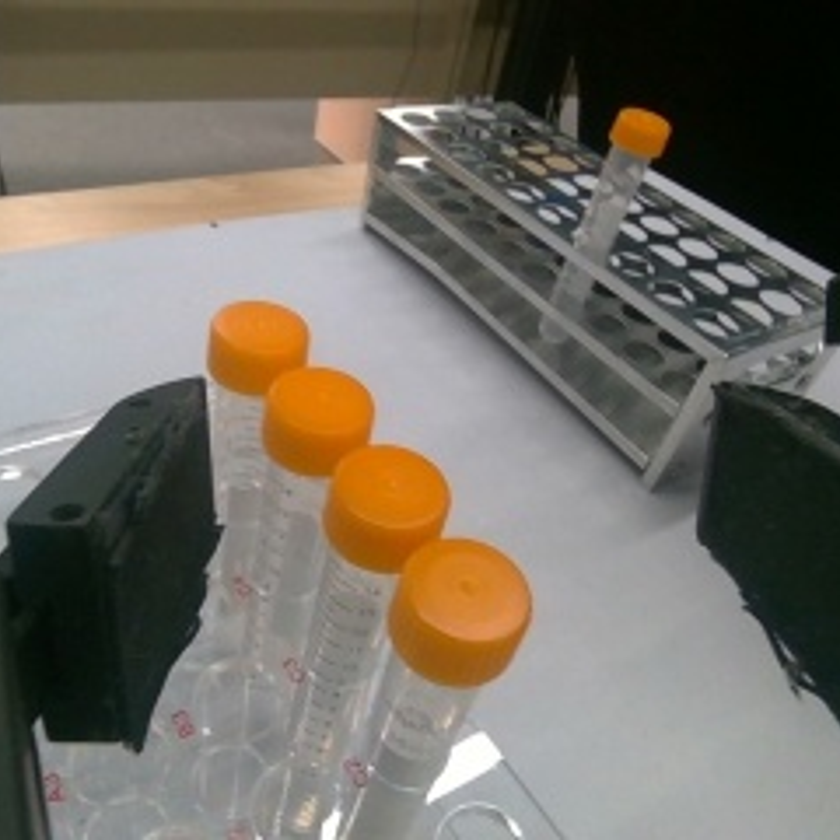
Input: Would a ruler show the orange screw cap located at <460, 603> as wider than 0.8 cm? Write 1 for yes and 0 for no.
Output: 1
